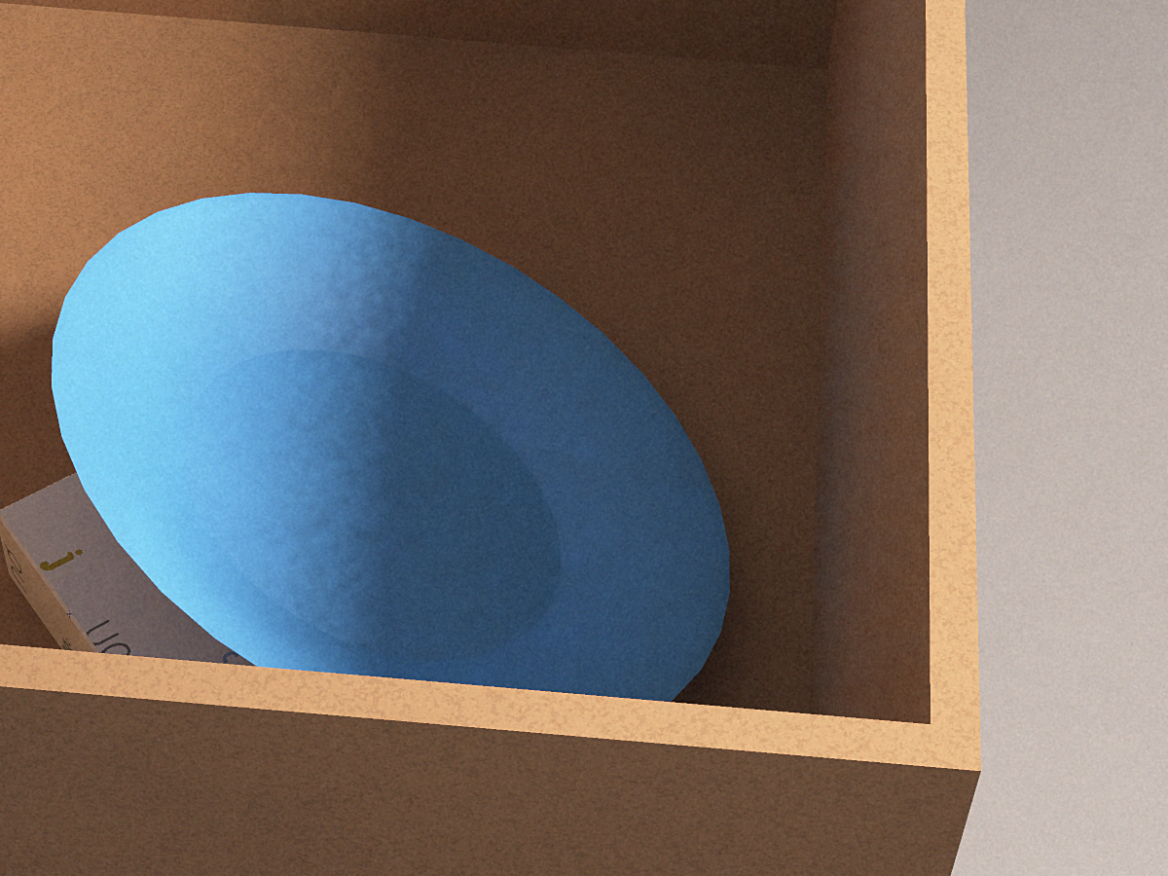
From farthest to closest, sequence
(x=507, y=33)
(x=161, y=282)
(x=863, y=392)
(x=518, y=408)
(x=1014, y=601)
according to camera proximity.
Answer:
(x=1014, y=601)
(x=507, y=33)
(x=518, y=408)
(x=161, y=282)
(x=863, y=392)

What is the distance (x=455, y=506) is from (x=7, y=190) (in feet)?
0.634

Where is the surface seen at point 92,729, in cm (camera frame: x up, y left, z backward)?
(-4.6, 7.7, -40.5)

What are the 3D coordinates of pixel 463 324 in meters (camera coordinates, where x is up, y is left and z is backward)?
(0.031, 0.033, -0.702)

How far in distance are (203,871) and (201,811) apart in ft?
0.066

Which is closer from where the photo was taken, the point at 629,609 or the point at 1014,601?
the point at 629,609

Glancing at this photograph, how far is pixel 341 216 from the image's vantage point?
69.5cm

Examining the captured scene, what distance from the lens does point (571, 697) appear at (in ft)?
1.310

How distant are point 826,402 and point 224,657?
0.575ft

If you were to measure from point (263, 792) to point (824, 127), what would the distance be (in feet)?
1.399

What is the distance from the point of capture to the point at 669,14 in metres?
0.797

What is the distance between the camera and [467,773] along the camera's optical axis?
0.406 meters

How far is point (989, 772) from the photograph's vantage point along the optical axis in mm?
1570

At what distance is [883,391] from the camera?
52.5 centimetres

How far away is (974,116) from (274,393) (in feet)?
4.414

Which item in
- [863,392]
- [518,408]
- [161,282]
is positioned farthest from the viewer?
[518,408]

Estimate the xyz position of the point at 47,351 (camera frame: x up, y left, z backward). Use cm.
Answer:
(2.4, 15.1, -72.5)

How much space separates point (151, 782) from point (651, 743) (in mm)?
83

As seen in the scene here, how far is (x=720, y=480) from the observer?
27.73 inches

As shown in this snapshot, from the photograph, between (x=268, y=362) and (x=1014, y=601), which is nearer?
(x=268, y=362)

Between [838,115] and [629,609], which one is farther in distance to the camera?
[838,115]

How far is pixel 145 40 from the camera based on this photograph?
2.648 ft

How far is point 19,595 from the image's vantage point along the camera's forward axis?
2.205 feet
